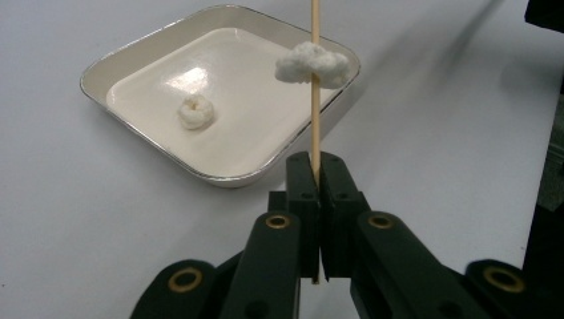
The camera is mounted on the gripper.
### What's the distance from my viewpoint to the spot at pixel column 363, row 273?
Its depth is about 0.06 m.

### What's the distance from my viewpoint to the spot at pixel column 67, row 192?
Its depth is about 0.15 m.

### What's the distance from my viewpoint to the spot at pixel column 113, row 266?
Its depth is about 0.13 m.

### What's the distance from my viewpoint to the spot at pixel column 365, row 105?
Its depth is about 0.21 m.

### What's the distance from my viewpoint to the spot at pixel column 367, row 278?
Its depth is about 0.06 m.

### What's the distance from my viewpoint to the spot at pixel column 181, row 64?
Its depth is about 0.23 m.

